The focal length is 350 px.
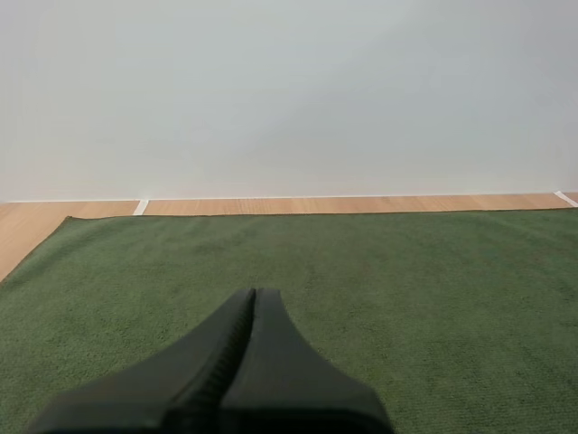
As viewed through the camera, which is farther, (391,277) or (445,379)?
(391,277)

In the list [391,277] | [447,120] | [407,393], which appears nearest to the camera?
[407,393]

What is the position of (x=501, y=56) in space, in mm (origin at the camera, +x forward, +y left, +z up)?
(424, -252, 193)

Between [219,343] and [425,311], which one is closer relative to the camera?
[219,343]

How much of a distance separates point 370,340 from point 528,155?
397mm

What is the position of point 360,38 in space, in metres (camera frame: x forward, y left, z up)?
(0.401, -0.076, 0.203)

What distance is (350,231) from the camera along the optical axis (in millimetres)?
419

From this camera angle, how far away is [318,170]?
19.02 inches

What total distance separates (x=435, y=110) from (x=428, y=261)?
0.207 m

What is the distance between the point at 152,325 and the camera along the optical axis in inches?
11.24

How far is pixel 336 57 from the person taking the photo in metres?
0.410

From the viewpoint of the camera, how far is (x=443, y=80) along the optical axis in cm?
43.4

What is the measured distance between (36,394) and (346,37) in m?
0.431

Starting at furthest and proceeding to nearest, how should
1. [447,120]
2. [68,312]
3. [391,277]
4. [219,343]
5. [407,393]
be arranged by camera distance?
[447,120], [391,277], [68,312], [407,393], [219,343]

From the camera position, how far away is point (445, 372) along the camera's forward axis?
256 millimetres

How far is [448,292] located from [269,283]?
0.170 m

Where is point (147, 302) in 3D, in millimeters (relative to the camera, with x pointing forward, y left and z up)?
(308, 130, -77)

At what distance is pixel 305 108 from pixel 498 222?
0.285 m

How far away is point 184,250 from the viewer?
0.376m

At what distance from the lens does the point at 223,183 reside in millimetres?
481

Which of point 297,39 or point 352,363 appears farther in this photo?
point 297,39

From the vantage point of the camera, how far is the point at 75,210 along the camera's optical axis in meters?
0.451

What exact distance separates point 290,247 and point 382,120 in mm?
209
